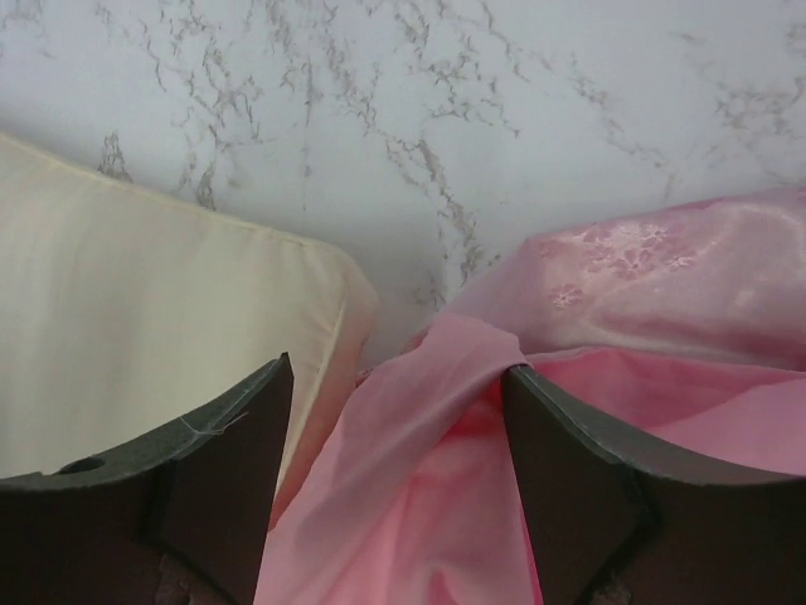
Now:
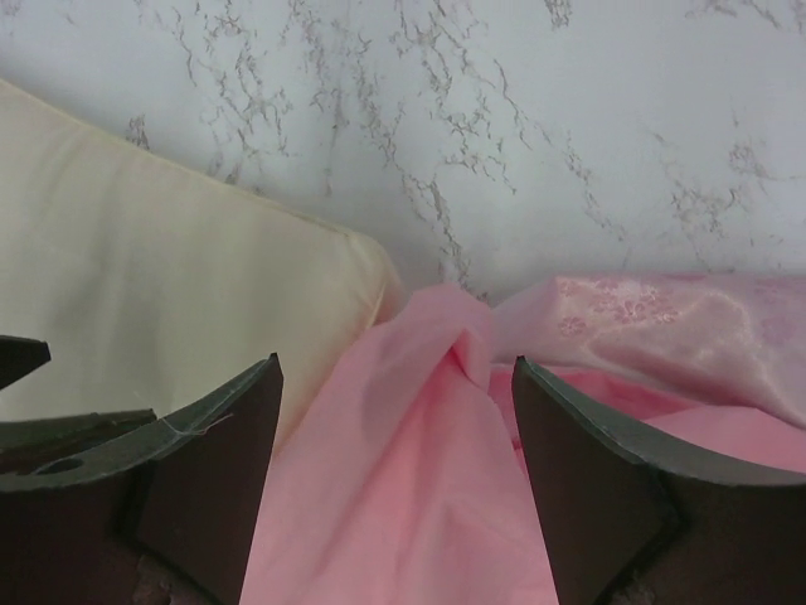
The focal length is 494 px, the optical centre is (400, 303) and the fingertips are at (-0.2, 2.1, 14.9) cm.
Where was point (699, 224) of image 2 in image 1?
[760, 129]
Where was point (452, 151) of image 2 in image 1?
[439, 103]
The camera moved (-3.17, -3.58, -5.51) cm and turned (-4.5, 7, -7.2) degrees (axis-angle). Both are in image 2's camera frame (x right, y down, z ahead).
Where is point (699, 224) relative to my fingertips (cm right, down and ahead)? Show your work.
Same point in image 1: (760, 129)
Lens distortion: small
Corrected for the turn = (760, 129) rotated by (4.5, -7, 7.2) degrees = (702, 141)
Disparity in y = 141 − 224 = -83 px
Pixels from centre = 141 − 303 = -162 px
Depth = (focal length × move down − pixels from centre × move ahead) / disparity = (494 × (-3.58) − (-162) × (-5.51)) / (-83) = (-1768.52 − 892.62) / (-83) = -2661.14 / (-83) = 32.1 cm
Right of the camera ≈ 19.7 cm
Down from the camera ≈ -5.2 cm
From the fingertips = (right, down, depth) − fingertips = (19.7, -5.2, 32.1) − (-0.2, 2.1, 14.9) = (19.9, -7.3, 17.2) cm
If I closed now, would that point be between the fingertips? no
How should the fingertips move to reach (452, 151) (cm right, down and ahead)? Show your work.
Same point in image 1: (439, 103)
Lens distortion: small
Corrected for the turn = (439, 103) rotated by (4.5, -7, 7.2) degrees = (407, 60)
Disparity in y = 60 − 151 = -91 px
Pixels from centre = 60 − 303 = -243 px
Depth = (focal length × move down − pixels from centre × move ahead) / disparity = (494 × (-3.58) − (-243) × (-5.51)) / (-91) = (-1768.52 − 1338.93) / (-91) = -3107.45 / (-91) = 34.1 cm
Right of the camera = (x − centre x) × depth / focal length = (452 − 400) × 34.1 / 494 = 3.6 cm
Down from the camera = (y − centre y) × depth / focal length = (151 − 303) × 34.1 / 494 = -10.5 cm
From the fingertips = (right, down, depth) − fingertips = (3.6, -10.5, 34.1) − (-0.2, 2.1, 14.9) = (3.8, -12.6, 19.2) cm
If I closed now, would that point be between the fingertips? no
